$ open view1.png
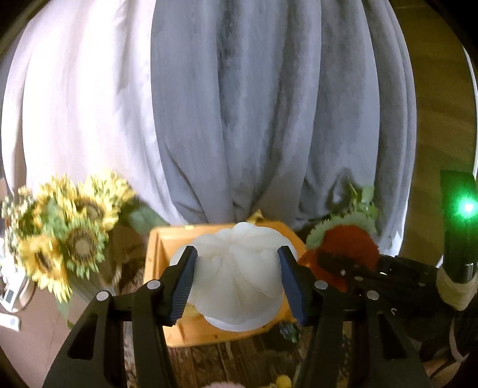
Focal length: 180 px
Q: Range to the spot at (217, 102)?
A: 28.0 centimetres
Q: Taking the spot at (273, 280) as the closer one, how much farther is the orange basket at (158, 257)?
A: 17.6 centimetres
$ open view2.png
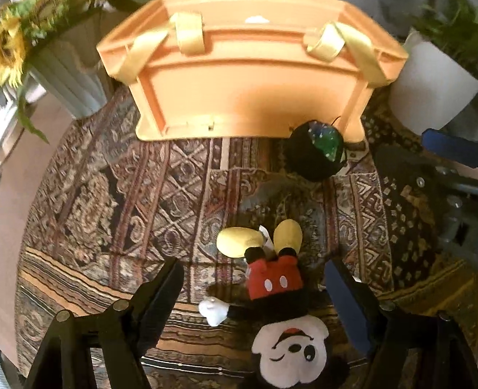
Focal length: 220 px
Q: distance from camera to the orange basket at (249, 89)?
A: 20.6 centimetres
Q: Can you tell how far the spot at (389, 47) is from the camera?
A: 14.5 centimetres
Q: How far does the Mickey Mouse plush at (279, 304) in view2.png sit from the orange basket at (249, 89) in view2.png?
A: 19.6 centimetres
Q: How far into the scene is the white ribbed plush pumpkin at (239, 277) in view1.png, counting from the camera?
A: 11.2 centimetres
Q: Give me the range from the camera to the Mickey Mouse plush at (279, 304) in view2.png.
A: 15.0 centimetres
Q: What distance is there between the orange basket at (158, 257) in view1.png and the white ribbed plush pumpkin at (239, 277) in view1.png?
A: 22.8 centimetres
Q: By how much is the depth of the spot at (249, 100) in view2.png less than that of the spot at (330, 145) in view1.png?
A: 17.1 centimetres
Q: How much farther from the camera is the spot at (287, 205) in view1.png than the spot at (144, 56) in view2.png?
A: 26.7 centimetres
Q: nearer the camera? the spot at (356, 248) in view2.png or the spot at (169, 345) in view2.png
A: the spot at (169, 345) in view2.png
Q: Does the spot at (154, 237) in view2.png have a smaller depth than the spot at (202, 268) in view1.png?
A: no
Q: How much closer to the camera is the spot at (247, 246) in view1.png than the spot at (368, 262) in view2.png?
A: 6.9 centimetres
